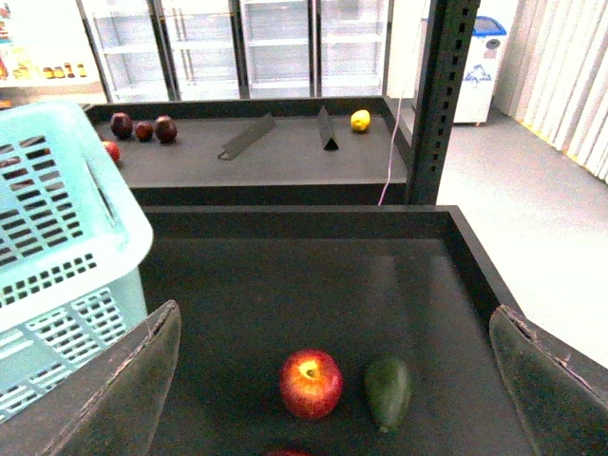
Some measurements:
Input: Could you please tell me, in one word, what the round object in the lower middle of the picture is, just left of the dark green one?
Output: Apple
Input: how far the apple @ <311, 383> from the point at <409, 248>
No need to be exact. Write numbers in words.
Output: forty-one centimetres
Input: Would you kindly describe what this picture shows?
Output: A gripper's view looks over dark bins holding a red apple, a dark green oval item and other fruit, with pale green slotted baskets stacked on the left.
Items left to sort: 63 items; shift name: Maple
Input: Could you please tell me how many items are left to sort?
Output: There are 63 items left to sort.
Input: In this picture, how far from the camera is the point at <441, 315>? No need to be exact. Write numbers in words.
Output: sixty-two centimetres
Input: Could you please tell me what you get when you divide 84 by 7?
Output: Dividing 84 by 7 gives 12.
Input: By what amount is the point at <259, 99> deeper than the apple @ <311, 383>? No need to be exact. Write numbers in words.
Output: ninety-eight centimetres
